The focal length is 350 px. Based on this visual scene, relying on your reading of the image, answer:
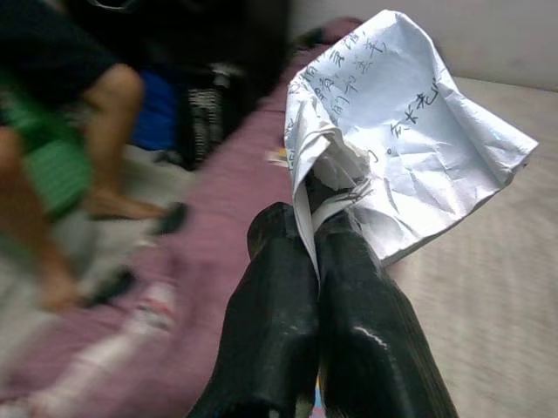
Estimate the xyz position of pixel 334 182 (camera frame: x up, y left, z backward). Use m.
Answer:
(0.006, -0.014, -0.088)

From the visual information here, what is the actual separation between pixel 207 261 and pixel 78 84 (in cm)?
67.4

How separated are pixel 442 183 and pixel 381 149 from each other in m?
0.022

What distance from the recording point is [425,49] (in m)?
0.108

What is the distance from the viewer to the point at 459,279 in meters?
0.530

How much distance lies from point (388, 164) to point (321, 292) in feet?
0.202

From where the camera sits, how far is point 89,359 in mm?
347

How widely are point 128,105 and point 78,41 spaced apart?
0.181m

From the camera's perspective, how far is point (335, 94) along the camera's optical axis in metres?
0.122

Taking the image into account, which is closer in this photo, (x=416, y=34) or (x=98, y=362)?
(x=416, y=34)

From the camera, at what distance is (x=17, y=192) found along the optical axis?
0.829 m

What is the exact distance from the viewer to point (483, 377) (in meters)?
0.420

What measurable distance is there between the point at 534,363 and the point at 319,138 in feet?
1.685

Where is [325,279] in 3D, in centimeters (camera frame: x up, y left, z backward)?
(-1.3, -0.8, -6.3)

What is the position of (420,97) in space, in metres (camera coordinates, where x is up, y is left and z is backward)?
(0.034, -0.044, -0.111)

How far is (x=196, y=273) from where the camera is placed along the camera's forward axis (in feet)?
1.501

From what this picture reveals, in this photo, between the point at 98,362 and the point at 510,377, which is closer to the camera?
the point at 98,362

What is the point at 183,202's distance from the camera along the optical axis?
2.022ft

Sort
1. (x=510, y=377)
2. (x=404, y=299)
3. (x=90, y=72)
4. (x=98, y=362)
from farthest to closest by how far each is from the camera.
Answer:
(x=90, y=72)
(x=510, y=377)
(x=98, y=362)
(x=404, y=299)

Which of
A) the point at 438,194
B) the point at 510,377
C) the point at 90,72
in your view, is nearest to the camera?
the point at 438,194

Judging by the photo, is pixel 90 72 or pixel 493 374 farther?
pixel 90 72

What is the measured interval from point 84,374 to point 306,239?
0.357 metres

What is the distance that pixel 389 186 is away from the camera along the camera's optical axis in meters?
0.104
